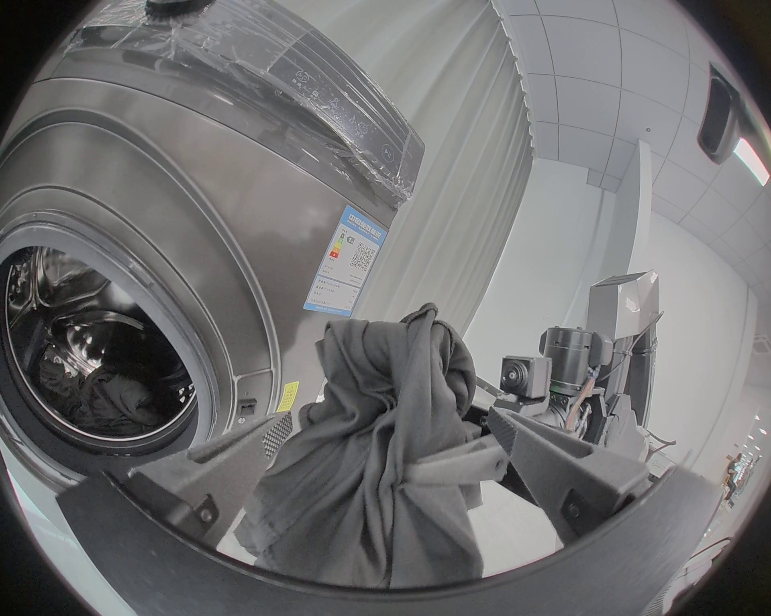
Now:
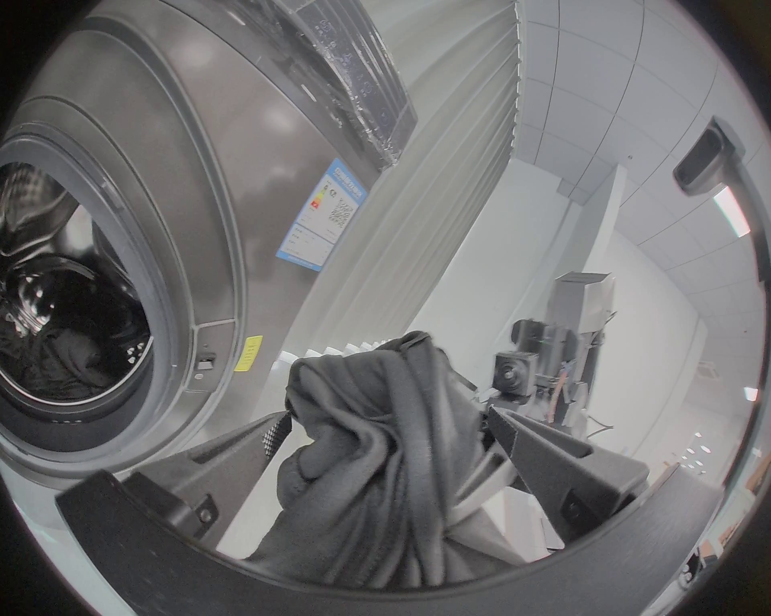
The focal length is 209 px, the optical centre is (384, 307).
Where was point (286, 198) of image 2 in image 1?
[305, 254]
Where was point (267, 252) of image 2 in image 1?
[294, 306]
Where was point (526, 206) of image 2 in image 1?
[559, 206]
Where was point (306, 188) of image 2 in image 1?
[323, 240]
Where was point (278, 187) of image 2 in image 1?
[294, 245]
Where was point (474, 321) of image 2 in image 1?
[524, 335]
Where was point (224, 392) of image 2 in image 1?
hidden
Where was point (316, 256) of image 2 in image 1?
[344, 302]
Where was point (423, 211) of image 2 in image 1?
[455, 230]
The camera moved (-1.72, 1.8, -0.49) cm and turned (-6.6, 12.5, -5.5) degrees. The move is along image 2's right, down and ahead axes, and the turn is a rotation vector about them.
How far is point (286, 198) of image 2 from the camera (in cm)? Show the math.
Same point in image 1: (305, 254)
Lens distortion: too large to triangulate
Depth ≈ 15.5 cm
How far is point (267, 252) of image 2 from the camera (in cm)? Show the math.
Same point in image 1: (294, 306)
Lens distortion: too large to triangulate
Depth ≈ 17.1 cm
